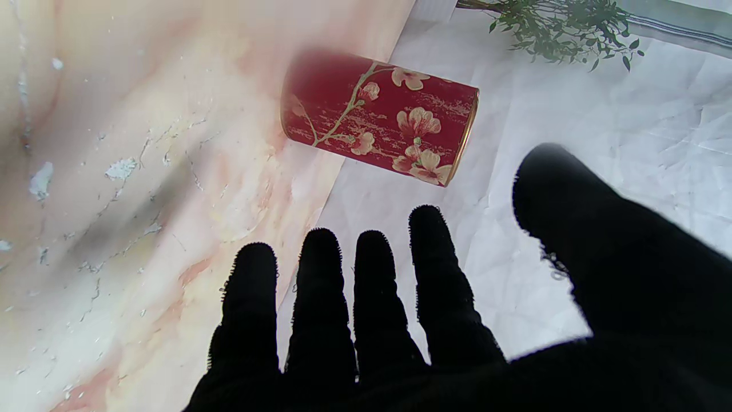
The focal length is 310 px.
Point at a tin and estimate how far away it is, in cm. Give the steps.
Position in the image: (378, 117)
Edge pixels: (284, 84), (467, 140)
Apparent span = sqrt((467 - 284)^2 + (140 - 84)^2) = 191 px
Actual span: about 18.4 cm
Depth = focal length * actual span / apparent span = 310 * 18.4 / 191 = 29.9 cm
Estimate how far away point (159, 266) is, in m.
0.217
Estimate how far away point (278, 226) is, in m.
0.394
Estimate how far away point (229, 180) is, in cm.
26.7
